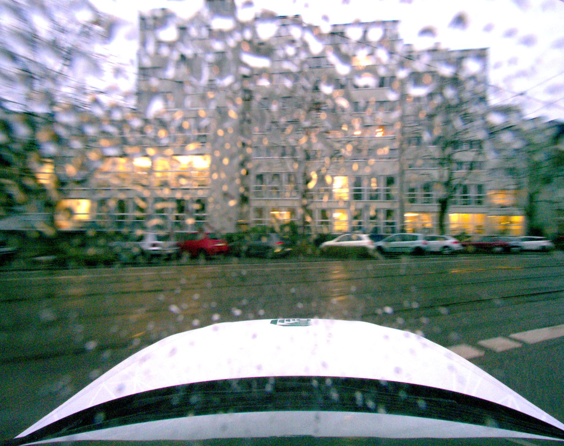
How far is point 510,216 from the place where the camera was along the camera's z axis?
3200 cm

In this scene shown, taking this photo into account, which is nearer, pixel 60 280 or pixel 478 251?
pixel 60 280

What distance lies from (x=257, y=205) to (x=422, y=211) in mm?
20479

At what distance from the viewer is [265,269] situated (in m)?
9.52

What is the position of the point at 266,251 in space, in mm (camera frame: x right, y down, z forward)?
(-857, 1637, 14356)

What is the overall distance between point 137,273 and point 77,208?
2321 cm

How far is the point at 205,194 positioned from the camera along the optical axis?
69.5ft

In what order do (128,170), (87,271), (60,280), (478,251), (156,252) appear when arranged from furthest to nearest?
(128,170) > (478,251) > (156,252) > (87,271) > (60,280)

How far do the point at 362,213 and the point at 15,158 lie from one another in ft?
103

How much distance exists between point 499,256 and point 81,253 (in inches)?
933

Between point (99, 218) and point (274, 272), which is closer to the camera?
point (274, 272)

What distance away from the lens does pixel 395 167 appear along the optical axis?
27.7 meters

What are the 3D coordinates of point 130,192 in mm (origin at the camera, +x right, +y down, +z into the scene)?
(-13171, -2636, 22097)

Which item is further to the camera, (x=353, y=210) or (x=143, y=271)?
(x=353, y=210)

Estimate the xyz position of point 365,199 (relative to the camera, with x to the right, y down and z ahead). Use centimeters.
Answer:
(950, -259, 2809)

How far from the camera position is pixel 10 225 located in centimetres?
2285

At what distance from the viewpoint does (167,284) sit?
6.79 meters

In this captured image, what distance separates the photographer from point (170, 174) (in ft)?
71.8

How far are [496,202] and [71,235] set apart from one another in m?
49.9

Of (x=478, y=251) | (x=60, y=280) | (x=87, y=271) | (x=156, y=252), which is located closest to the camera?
(x=60, y=280)

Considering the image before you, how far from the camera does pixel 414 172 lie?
25483mm

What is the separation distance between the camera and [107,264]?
34.7 feet

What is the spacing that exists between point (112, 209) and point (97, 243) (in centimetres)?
334
